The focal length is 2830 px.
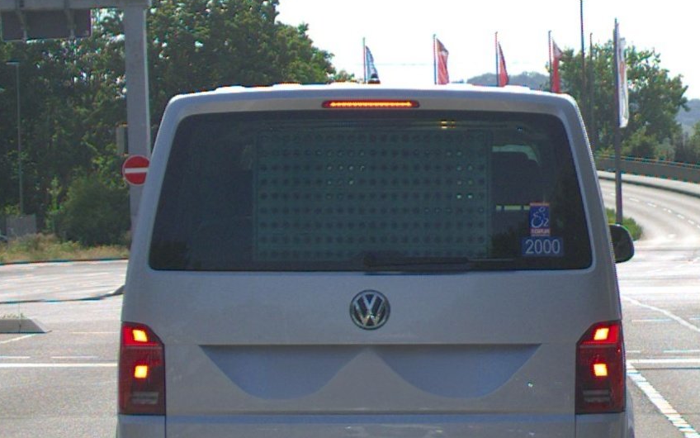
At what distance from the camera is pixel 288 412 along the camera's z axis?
387 inches

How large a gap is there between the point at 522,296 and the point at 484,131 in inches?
23.3

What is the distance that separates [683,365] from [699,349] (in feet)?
7.70

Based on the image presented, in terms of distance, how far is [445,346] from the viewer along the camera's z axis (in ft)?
32.8

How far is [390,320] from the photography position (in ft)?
31.6

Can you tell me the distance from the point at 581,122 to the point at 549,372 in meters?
0.89

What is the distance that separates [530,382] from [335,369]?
0.68m

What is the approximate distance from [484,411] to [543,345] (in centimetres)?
31

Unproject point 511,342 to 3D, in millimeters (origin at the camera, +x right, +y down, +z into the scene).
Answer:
(558, 425, 9787)

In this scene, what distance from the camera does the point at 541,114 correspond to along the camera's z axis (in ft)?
32.7

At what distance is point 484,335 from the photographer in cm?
980

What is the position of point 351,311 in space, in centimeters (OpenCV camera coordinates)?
(1, 32, 980)

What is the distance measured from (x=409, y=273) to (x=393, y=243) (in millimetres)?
117

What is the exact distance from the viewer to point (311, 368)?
31.5ft

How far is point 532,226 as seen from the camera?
9834 mm

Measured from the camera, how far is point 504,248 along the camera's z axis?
32.3 feet

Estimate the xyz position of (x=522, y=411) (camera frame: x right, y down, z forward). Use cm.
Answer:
(60, 66, 979)

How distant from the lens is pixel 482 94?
33.7 ft
